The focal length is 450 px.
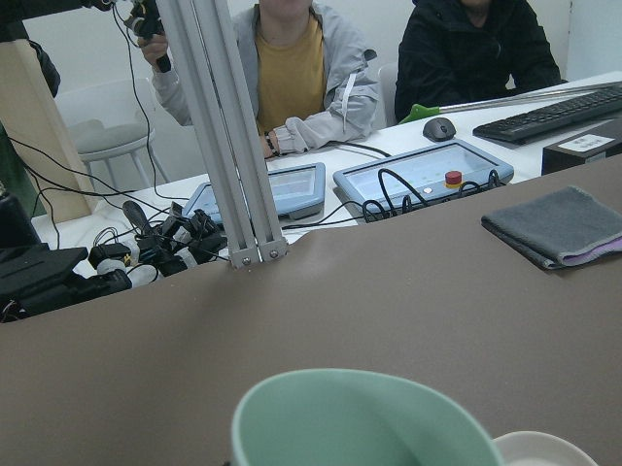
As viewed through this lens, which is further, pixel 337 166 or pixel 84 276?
pixel 337 166

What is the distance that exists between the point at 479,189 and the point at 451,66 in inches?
39.73

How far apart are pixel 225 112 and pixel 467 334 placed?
31.9 cm

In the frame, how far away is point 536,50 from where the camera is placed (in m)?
1.496

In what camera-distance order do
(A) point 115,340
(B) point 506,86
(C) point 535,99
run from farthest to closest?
(B) point 506,86 → (C) point 535,99 → (A) point 115,340

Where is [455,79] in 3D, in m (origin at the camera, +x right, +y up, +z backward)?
(0.493, 0.538, -1.552)

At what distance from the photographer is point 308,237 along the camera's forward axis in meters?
0.569

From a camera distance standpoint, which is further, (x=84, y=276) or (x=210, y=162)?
(x=84, y=276)

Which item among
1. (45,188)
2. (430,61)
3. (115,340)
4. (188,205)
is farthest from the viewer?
(430,61)

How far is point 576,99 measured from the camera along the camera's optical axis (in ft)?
3.696

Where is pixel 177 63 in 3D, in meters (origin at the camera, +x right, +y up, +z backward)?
(-0.132, 0.169, -0.443)

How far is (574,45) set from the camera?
1863mm

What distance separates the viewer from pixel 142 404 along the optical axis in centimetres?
37.8

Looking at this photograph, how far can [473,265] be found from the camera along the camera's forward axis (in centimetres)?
46.7

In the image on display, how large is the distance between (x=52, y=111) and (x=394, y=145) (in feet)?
2.654

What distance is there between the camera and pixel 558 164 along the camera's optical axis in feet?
2.545

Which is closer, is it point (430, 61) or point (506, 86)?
point (430, 61)

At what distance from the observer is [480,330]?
0.384 meters

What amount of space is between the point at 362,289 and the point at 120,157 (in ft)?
6.281

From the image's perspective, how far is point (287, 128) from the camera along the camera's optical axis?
120.6cm

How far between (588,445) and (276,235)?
0.356m

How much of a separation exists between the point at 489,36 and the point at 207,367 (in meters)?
1.508

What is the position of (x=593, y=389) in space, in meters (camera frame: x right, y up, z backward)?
(0.197, -0.108, -0.314)
